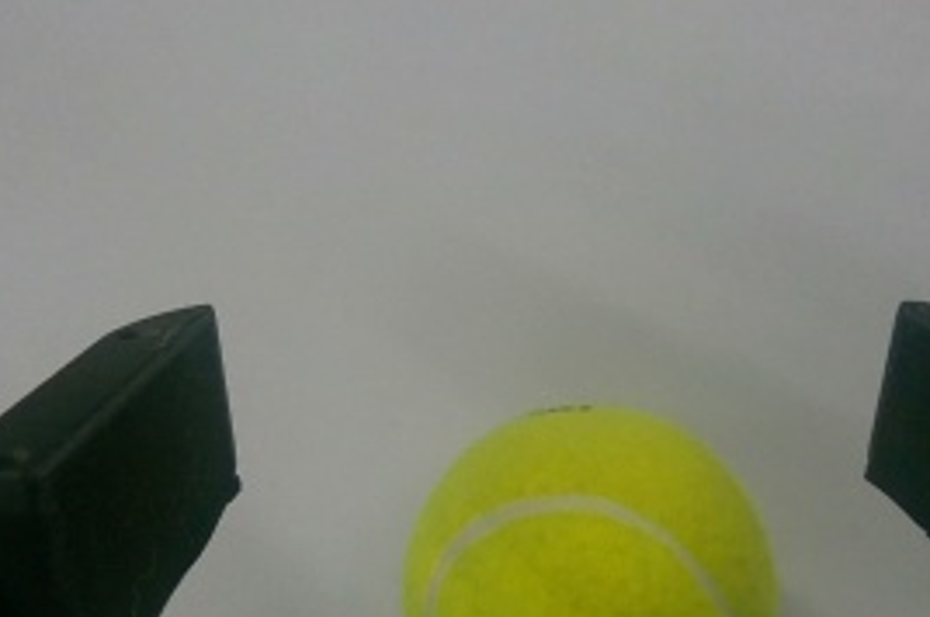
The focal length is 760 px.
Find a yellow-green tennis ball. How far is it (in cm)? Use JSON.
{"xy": [588, 580], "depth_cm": 11.0}
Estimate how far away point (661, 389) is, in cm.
18.9
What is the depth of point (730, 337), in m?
0.192
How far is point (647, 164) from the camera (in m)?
0.220
